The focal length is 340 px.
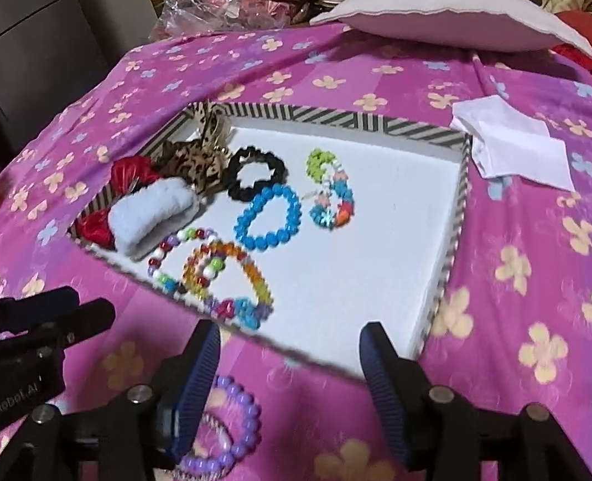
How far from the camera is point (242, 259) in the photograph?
264 millimetres

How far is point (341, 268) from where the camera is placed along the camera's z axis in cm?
24.9

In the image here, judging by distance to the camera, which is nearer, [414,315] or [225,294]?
[414,315]

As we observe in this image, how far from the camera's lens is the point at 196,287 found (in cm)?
24.7

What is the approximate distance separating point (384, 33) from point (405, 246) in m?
0.397

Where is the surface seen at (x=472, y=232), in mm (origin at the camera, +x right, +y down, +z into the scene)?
(140, -6, 243)

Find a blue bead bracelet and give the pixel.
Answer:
[269,217]

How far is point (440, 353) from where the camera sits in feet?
0.632

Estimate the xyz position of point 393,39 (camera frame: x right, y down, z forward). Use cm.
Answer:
(17.4, -35.6, 50.6)

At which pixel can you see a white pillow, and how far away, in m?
[451,18], 0.366 m

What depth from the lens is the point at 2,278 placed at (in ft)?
1.070

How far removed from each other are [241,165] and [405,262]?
200 mm

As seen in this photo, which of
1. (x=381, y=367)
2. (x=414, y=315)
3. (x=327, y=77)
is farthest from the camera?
(x=327, y=77)

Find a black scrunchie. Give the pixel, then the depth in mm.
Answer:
[258, 173], 333 mm

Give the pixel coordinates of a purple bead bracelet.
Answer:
[235, 428]

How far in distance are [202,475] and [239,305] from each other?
0.388 ft

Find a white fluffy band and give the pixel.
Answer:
(152, 215)

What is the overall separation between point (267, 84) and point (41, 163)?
18.08 inches

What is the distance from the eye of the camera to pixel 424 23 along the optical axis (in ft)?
1.290

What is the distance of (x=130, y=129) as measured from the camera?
43.6 centimetres

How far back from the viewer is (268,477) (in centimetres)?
16.6

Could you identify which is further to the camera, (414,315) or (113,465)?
(414,315)

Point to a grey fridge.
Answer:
[3, 13]
